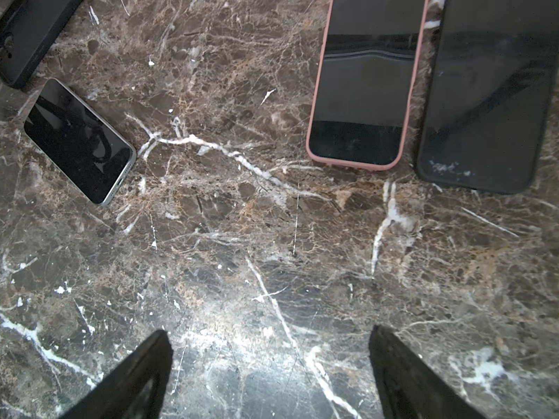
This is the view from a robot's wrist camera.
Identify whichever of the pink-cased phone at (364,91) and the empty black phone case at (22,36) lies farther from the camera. I think the empty black phone case.
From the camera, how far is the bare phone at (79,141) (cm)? Around 24.6 cm.
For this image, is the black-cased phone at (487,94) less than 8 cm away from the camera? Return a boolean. false
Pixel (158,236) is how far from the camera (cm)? Maybe 23.0 cm.
